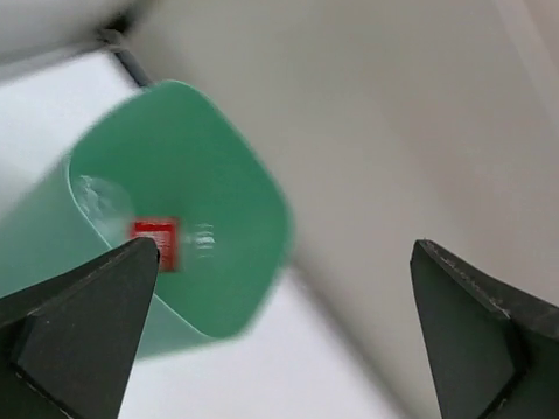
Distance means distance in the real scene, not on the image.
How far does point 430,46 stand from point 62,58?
526 mm

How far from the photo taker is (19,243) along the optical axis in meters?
0.361

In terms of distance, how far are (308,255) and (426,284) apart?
2.450ft

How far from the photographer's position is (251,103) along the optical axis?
29.72 inches

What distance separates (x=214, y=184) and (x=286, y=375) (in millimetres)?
415

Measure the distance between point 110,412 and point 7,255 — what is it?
311 mm

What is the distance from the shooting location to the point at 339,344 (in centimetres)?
92.9

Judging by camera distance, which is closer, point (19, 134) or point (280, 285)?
point (19, 134)

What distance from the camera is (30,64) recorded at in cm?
62.3

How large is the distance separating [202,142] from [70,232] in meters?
0.203

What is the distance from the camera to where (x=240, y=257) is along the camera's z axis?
0.484 metres

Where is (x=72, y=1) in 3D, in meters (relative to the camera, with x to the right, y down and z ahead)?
(-0.277, -0.280, 0.615)

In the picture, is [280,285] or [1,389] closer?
[1,389]

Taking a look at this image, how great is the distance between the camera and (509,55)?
0.579 meters

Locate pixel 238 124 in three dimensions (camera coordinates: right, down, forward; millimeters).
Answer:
(-69, -146, 784)

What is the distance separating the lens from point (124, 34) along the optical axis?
77.5 centimetres

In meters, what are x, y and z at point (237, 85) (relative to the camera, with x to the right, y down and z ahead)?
(-0.068, -0.202, 0.747)

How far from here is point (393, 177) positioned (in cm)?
72.8

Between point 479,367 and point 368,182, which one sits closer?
point 479,367

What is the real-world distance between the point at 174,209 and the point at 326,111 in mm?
302

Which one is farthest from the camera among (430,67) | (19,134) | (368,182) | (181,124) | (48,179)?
(368,182)

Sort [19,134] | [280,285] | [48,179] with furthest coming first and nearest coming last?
[280,285] → [19,134] → [48,179]

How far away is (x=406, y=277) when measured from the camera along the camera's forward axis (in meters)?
0.819
